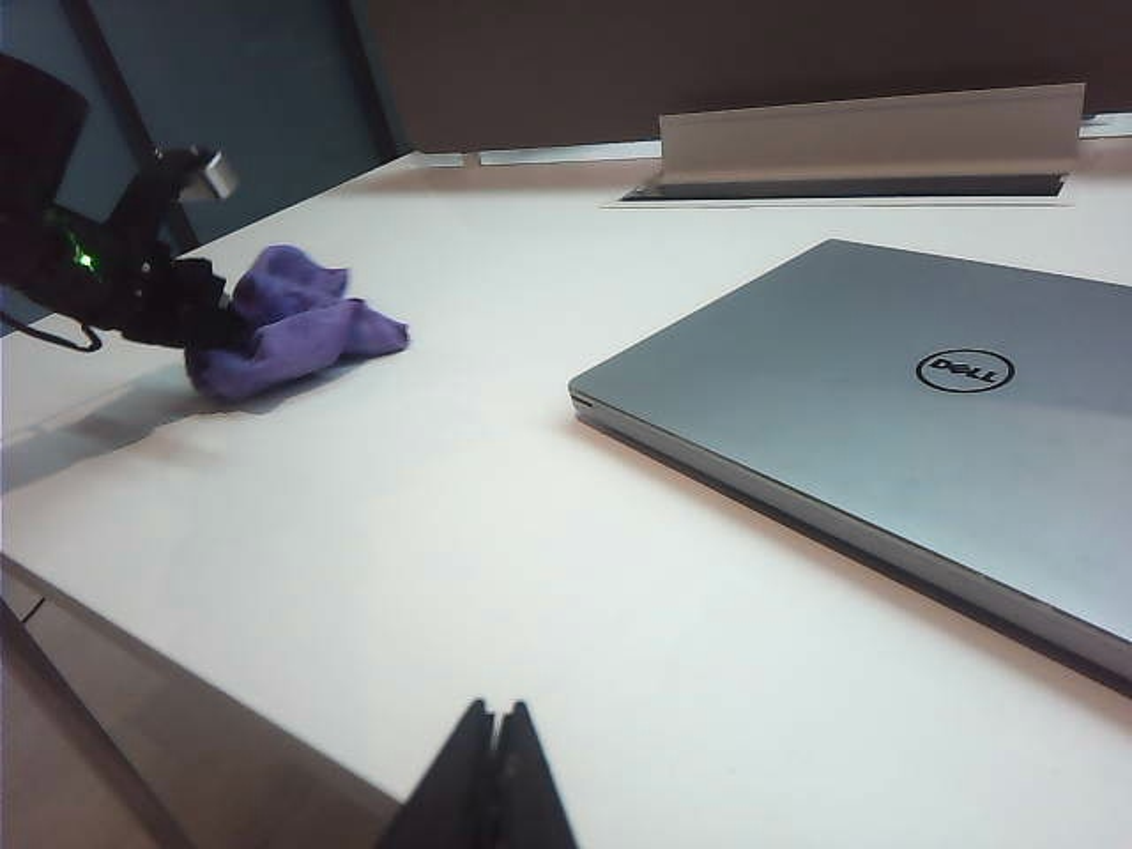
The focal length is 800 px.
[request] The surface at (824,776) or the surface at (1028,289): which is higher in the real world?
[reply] The surface at (1028,289)
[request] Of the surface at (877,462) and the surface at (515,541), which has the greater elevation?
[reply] The surface at (877,462)
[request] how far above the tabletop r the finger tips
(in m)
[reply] 0.146 meters
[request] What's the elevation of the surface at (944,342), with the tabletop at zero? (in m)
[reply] 0.021 meters
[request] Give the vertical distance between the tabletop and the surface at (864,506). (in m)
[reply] 0.021 meters
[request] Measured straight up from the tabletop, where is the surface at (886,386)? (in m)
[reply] 0.021 meters
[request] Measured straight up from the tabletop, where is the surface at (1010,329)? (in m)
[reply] 0.021 meters
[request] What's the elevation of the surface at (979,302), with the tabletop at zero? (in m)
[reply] 0.021 meters
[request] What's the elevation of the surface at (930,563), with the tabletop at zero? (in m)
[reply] 0.016 meters
